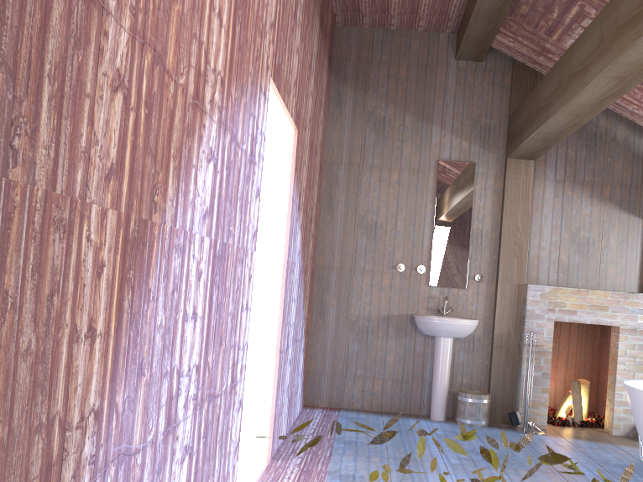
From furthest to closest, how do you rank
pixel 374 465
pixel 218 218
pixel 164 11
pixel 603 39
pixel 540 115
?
pixel 540 115 > pixel 374 465 > pixel 603 39 > pixel 218 218 > pixel 164 11

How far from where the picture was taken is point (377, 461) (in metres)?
4.94

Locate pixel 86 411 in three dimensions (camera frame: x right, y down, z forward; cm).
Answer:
(-50, 36, 158)

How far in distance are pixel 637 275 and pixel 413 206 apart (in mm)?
2194

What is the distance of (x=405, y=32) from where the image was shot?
282 inches

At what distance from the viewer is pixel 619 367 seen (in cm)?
665

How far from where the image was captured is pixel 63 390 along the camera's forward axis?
1.45 meters

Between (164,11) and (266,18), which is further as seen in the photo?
(266,18)

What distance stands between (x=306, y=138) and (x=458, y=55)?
89.2 inches

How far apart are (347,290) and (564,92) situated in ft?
9.45

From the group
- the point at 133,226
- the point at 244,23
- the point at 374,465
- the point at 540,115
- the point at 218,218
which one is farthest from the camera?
the point at 540,115

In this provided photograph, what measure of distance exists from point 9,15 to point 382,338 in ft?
19.9

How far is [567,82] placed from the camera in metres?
4.91

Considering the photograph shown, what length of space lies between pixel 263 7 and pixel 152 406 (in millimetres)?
1947

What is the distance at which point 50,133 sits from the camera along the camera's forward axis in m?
1.32

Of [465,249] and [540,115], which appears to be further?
[465,249]

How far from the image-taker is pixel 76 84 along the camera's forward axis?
142cm

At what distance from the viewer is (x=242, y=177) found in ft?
10.2

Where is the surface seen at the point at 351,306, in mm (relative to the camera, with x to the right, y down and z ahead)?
(282, 616, 7022)

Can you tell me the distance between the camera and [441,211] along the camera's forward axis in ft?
23.0

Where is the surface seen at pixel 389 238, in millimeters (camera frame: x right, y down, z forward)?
(649, -19, 7040)

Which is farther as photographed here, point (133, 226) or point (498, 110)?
point (498, 110)

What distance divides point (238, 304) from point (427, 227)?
4031mm
